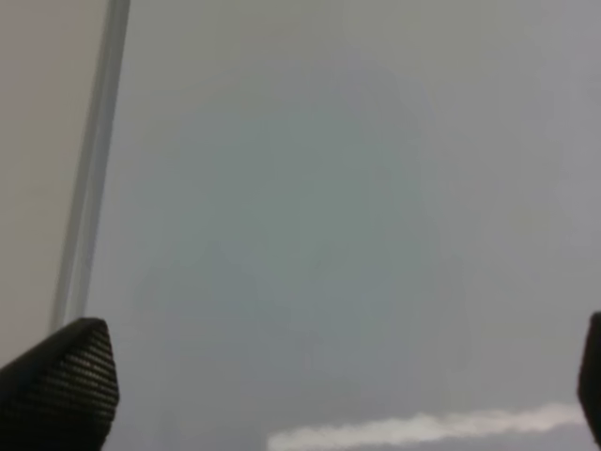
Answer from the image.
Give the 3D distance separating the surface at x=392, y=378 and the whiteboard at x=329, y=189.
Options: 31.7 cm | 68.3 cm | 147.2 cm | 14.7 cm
14.7 cm
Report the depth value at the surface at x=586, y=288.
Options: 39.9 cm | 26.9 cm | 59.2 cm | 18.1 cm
39.9 cm
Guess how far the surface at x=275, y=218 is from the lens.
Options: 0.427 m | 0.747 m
0.427 m
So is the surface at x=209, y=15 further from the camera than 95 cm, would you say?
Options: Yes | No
No
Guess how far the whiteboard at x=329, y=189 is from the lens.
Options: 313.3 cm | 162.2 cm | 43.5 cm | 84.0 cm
43.5 cm
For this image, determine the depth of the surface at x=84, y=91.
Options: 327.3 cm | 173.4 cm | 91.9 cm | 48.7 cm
48.7 cm
